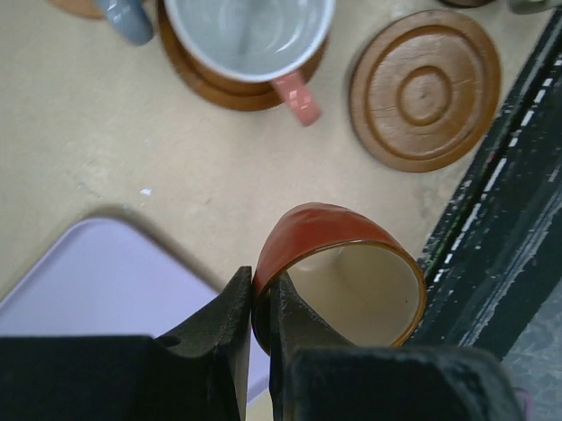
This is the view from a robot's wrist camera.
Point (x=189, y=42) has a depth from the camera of 6 in.
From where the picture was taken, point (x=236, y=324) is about 3 in away.
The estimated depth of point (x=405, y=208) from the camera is 11 in.
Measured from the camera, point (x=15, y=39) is 9 in away.
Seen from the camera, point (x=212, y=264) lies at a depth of 11 in.
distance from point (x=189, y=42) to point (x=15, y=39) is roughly 6 in
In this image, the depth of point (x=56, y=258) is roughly 11 in.
